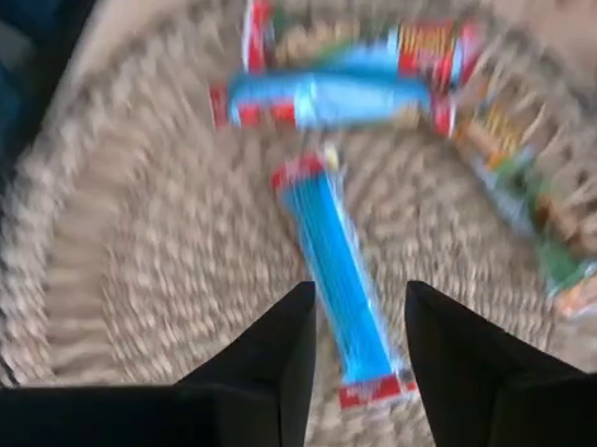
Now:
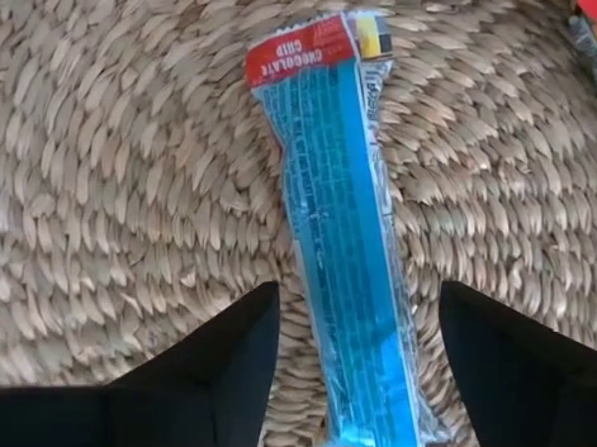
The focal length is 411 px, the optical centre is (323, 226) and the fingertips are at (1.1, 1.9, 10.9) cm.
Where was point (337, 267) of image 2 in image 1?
[335, 284]
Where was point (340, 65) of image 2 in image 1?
[318, 175]
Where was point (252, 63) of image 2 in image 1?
[274, 178]
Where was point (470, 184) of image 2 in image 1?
[405, 224]
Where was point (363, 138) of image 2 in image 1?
[336, 212]
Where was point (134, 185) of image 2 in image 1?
[218, 252]
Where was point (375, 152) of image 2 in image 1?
[345, 217]
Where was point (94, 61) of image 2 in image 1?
[189, 189]
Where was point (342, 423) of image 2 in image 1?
[348, 359]
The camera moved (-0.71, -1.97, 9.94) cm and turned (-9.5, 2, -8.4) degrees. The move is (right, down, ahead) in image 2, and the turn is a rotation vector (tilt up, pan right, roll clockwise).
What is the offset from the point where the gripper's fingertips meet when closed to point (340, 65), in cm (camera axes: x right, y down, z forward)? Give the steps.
Match in image 1: (318, 175)
Lens distortion: small
Without the rotation = (318, 175) rotated by (9.5, -2, 8.4) degrees = (316, 103)
Parallax in y = 103 - 65 = 38 px
Pixels from centre = 103 - 226 = -123 px
Depth = (focal length * move down - pixels from centre * move ahead) / parallax = (411 * (-1.97) - (-123) * 9.94) / 38 = (-809.67 - (-1222.62)) / 38 = 412.95 / 38 = 10.9 cm
Right of the camera = (x - centre x) * depth / focal length = (340 - 323) * 10.9 / 411 = 0.5 cm
Down from the camera = (y - centre y) * depth / focal length = (65 - 226) * 10.9 / 411 = -4.3 cm
Offset = (right, down, depth) - fingertips = (0.5, -4.3, 10.9) - (1.1, 1.9, 10.9) = (-0.6, -6.2, 0.0) cm
Would the fingertips close on that exact spot? no
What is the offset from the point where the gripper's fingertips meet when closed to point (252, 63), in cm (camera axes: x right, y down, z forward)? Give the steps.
Match in image 1: (274, 178)
Lens distortion: small
Without the rotation = (274, 178) rotated by (9.5, -2, 8.4) degrees = (270, 99)
Parallax in y = 99 - 63 = 36 px
Pixels from centre = 99 - 226 = -127 px
Depth = (focal length * move down - pixels from centre * move ahead) / parallax = (411 * (-1.97) - (-127) * 9.94) / 36 = (-809.67 - (-1262.38)) / 36 = 452.71 / 36 = 12.6 cm
Right of the camera = (x - centre x) * depth / focal length = (252 - 323) * 12.6 / 411 = -2.2 cm
Down from the camera = (y - centre y) * depth / focal length = (63 - 226) * 12.6 / 411 = -5.0 cm
Offset = (right, down, depth) - fingertips = (-2.2, -5.0, 12.6) - (1.1, 1.9, 10.9) = (-3.3, -6.9, 1.7) cm
Would the fingertips close on that exact spot? no
